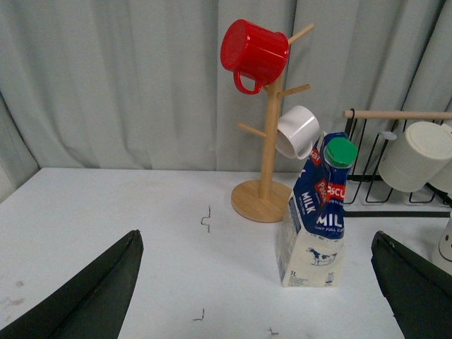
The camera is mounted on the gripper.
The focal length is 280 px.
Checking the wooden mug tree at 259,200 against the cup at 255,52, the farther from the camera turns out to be the wooden mug tree.
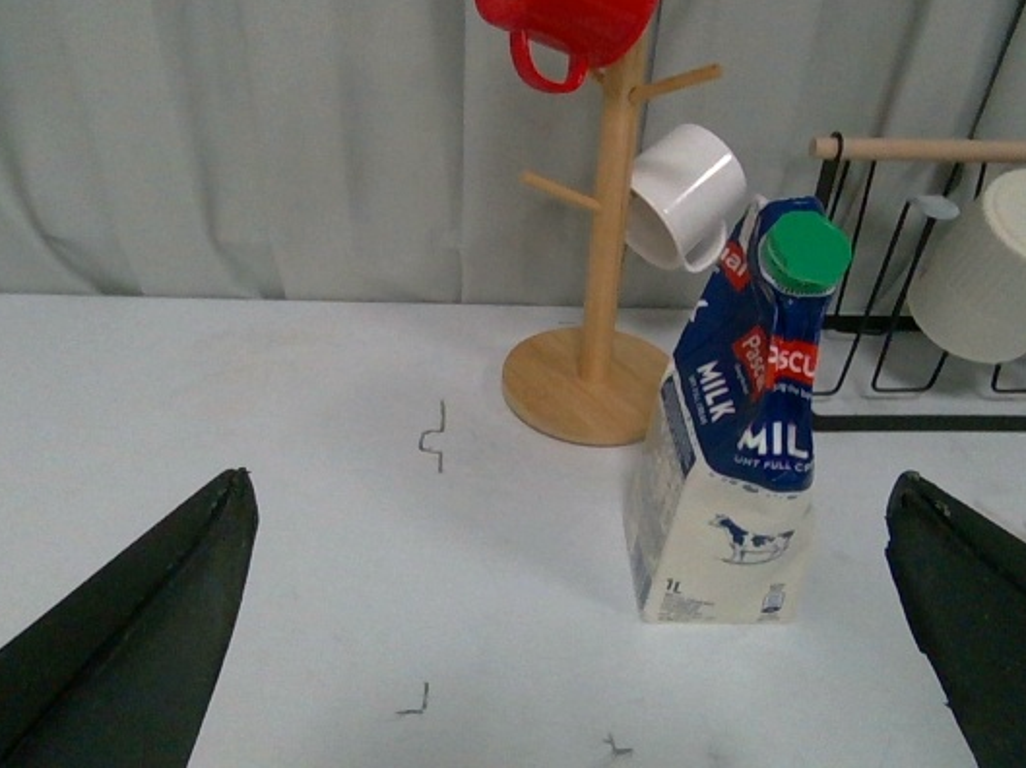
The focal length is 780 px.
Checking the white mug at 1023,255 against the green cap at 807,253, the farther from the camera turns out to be the white mug.
